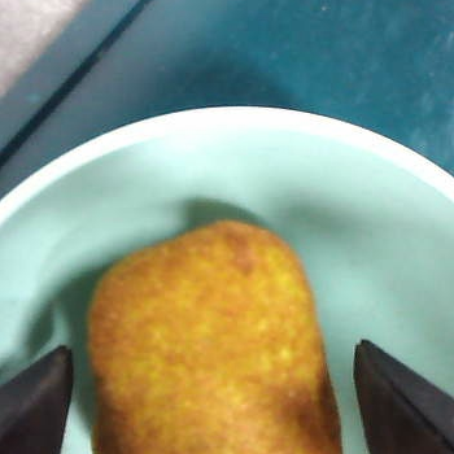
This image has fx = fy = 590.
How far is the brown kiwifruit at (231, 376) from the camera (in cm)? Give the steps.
Physical span: about 4.5 cm
Opposite edges: (95, 384), (329, 371)
Apparent span = sqrt((329 - 95)^2 + (384 - 371)^2) = 234 px
Depth = focal length * physical span / apparent span = 590 * 4.5 / 234 = 11.3 cm
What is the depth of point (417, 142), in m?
0.166
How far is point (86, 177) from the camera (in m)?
0.110
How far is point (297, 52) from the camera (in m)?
0.166
